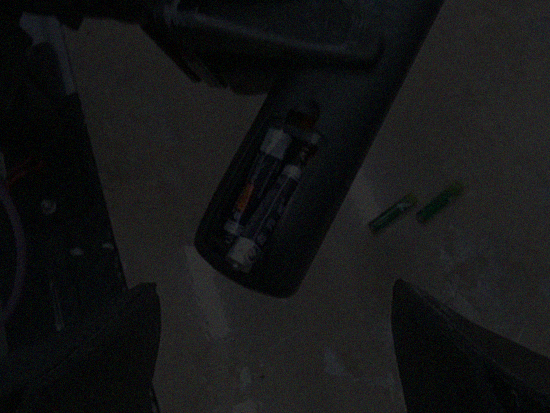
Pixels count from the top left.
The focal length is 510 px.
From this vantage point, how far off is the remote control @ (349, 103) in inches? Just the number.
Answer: 7.4
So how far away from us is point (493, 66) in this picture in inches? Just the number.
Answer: 17.7
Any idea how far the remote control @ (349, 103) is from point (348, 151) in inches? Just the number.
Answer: 0.7
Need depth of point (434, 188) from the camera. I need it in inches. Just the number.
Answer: 16.5
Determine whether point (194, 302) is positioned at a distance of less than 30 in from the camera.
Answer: yes
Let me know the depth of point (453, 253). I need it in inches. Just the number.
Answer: 15.7
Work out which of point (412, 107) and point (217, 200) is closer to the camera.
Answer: point (217, 200)
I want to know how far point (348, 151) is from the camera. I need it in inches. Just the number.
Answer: 7.4
